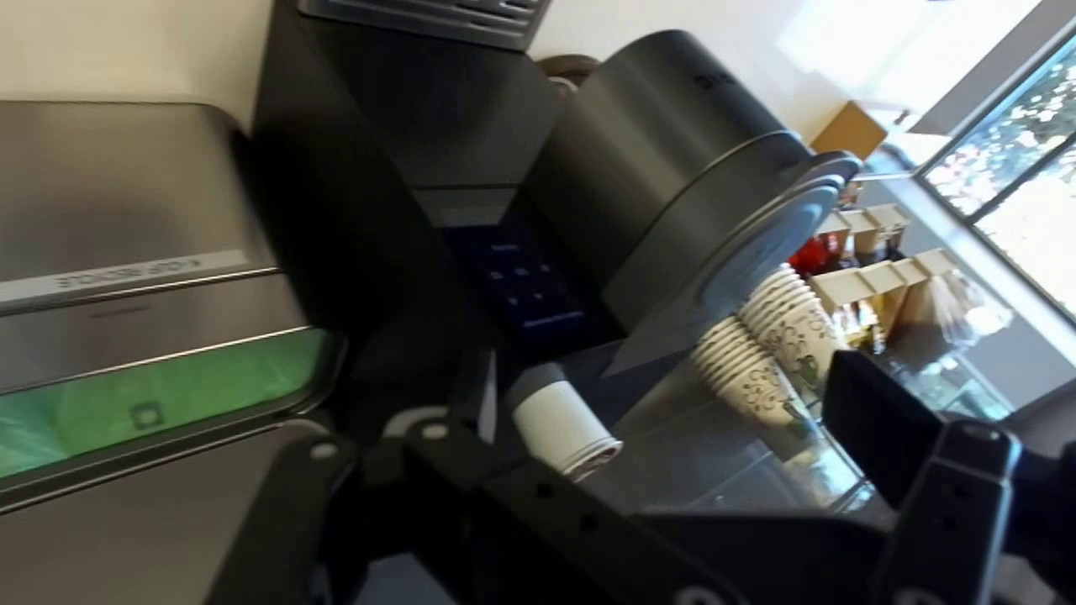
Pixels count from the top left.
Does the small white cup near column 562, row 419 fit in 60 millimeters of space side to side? Yes.
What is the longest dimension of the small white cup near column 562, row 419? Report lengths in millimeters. 62 millimeters.
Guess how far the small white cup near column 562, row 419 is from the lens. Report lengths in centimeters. 32.2 centimeters.
